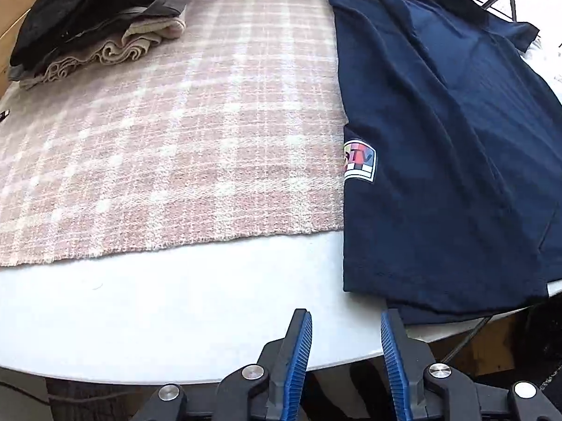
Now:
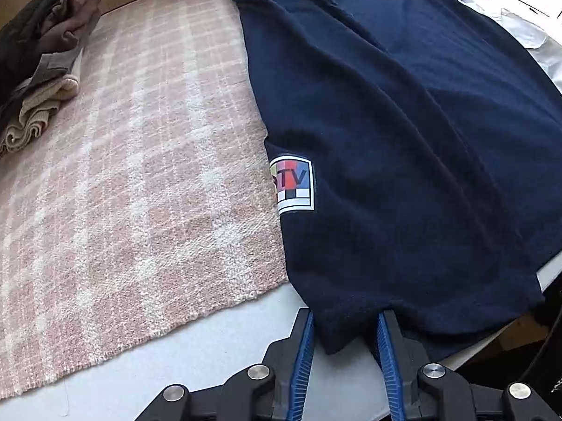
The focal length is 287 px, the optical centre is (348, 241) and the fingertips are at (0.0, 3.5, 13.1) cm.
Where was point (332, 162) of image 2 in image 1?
[387, 161]
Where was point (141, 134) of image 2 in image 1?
[240, 89]
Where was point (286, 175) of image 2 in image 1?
[357, 153]
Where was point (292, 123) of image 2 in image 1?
[366, 120]
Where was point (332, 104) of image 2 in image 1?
[398, 116]
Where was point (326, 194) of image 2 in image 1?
[382, 178]
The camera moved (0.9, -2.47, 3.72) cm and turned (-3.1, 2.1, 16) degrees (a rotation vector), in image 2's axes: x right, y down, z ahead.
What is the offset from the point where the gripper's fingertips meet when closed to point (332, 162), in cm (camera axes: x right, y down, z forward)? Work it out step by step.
Match in image 1: (387, 161)
Lens distortion: small
Without the rotation = (387, 161) rotated by (3.1, -2.1, -16) degrees = (351, 138)
Disparity in y = 138 − 162 = -24 px
Pixels from centre = 138 − 241 = -103 px
Depth = (focal length × move down − pixels from centre × move ahead) / disparity = (287 × (-2.47) − (-103) × 3.72) / (-24) = (-708.89 − (-383.16)) / (-24) = -325.73 / (-24) = 13.6 cm
Right of the camera = (x − centre x) × depth / focal length = (332 − 348) × 13.6 / 287 = -0.8 cm
Down from the camera = (y − centre y) × depth / focal length = (162 − 241) × 13.6 / 287 = -3.7 cm
Offset = (right, down, depth) − fingertips = (-0.8, -3.7, 13.6) − (0.0, 3.5, 13.1) = (-0.8, -7.2, 0.5) cm
If I closed now, would that point be between the fingertips? no
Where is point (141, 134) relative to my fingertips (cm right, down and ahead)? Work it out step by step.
Match in image 1: (240, 89)
Lens distortion: too large to triangulate
Depth by eye ≈ 14.4 cm
Right of the camera ≈ -13.8 cm
Down from the camera ≈ -7.1 cm
Offset = (right, down, depth) − fingertips = (-13.8, -7.1, 14.4) − (0.0, 3.5, 13.1) = (-13.8, -10.6, 1.3) cm
If I closed now, would that point be between the fingertips? no
